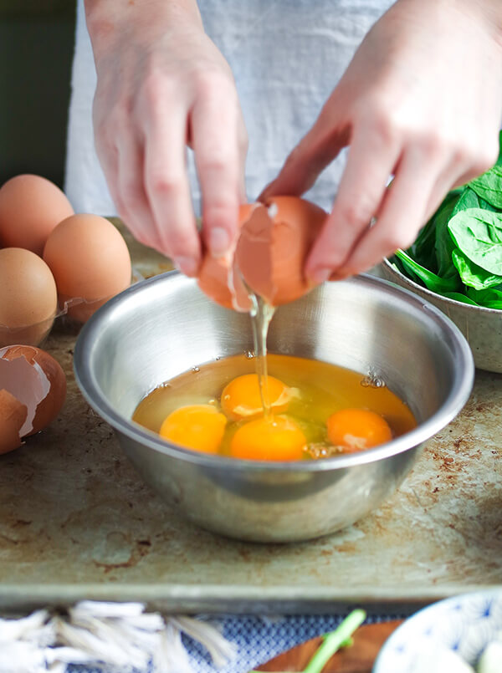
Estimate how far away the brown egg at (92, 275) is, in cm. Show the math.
Edge pixels: (56, 226), (113, 297)
Physical size ≈ 5.9 cm
Apparent size = √((113 - 56)² + (297 - 226)²) = 91 px
Focal length ≈ 990 px
Distance from the camera = focal length · physical size / apparent size = 990 · 5.9 / 91 = 64.2 cm
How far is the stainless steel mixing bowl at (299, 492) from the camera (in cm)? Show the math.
Edge pixels: (75, 382), (473, 382)
Physical size ≈ 21.2 cm
Apparent size = 473 - 75 = 398 px
Distance from the camera = focal length · physical size / apparent size = 990 · 21.2 / 398 = 52.7 cm
